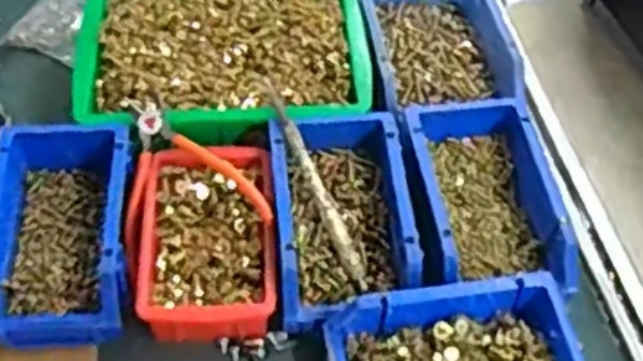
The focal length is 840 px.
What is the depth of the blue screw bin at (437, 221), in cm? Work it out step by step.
Endpoints: (479, 103), (479, 278)
Physical size ≈ 14.0 cm
Size in the image = 278 − 103 = 175 px
Distance = focal length × physical size / size in the image = 840 × 14.0 / 175 = 67.2 cm
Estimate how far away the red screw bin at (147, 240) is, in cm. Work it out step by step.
Endpoints: (212, 147), (212, 341)
Physical size ≈ 15.1 cm
Size in the image = 341 − 147 = 194 px
Distance = focal length × physical size / size in the image = 840 × 15.1 / 194 = 65.4 cm
